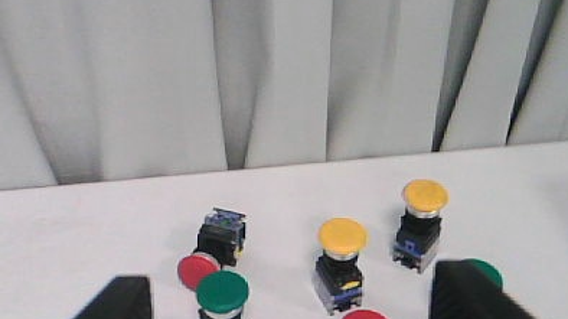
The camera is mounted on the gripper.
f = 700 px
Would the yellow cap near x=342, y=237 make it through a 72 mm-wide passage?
Yes.
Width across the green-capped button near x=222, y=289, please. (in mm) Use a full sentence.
The estimated width of the green-capped button near x=222, y=289 is 37 mm.
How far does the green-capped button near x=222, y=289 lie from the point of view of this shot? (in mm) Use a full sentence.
The distance between the lens and the green-capped button near x=222, y=289 is 511 mm.
